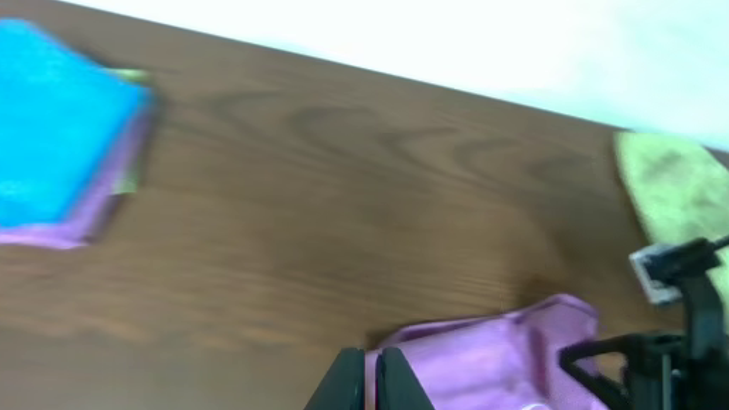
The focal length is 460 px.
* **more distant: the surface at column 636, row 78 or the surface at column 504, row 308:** the surface at column 636, row 78
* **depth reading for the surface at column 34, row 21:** 488 millimetres
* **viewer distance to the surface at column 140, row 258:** 414 millimetres
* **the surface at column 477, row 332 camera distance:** 448 millimetres
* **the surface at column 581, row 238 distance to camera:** 561 millimetres
